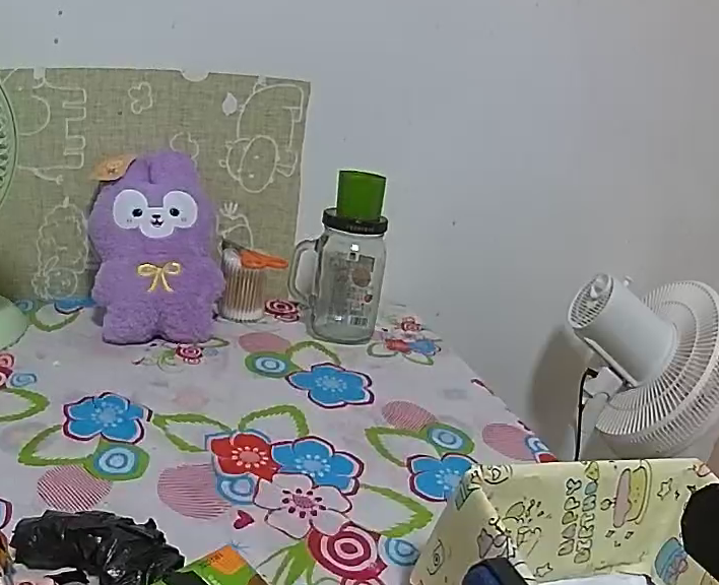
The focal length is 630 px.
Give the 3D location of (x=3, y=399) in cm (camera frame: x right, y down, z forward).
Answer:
(-30.1, 8.8, 46.5)

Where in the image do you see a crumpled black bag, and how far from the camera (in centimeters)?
(100, 543), 29.4 centimeters

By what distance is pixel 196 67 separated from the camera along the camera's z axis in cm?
68.2

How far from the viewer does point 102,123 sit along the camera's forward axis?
66.2 cm

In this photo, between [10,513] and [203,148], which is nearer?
[10,513]

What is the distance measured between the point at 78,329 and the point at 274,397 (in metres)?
0.243

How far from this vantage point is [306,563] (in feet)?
1.176

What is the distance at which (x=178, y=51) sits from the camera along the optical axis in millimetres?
667

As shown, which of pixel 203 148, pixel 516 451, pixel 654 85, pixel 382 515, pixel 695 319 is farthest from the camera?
pixel 654 85

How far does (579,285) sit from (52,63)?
826mm

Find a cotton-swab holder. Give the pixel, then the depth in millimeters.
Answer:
[243, 279], 697 millimeters

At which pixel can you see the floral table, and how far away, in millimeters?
[149, 436], 456 millimeters

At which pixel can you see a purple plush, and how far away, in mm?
[154,249], 613 mm

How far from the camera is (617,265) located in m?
1.004

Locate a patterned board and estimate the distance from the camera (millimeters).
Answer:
[172,141], 699 millimeters

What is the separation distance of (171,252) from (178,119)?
0.180 m

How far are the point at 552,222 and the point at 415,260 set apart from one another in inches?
9.44

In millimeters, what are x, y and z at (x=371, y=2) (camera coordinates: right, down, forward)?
(33, -361, 728)

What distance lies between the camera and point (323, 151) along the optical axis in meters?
0.771

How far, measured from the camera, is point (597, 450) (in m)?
0.909

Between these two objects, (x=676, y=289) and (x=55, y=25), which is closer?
(x=55, y=25)

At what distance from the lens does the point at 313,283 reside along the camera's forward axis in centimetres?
71.5
